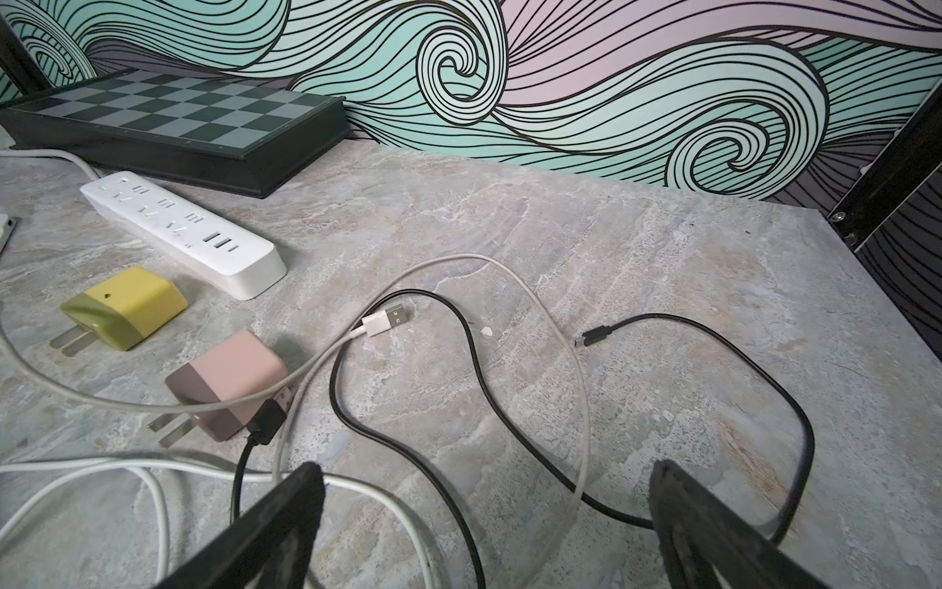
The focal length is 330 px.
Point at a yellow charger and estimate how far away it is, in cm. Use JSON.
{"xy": [122, 309], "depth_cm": 21.2}
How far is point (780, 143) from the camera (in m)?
0.377
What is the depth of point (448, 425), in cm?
19.0
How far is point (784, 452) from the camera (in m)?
0.186
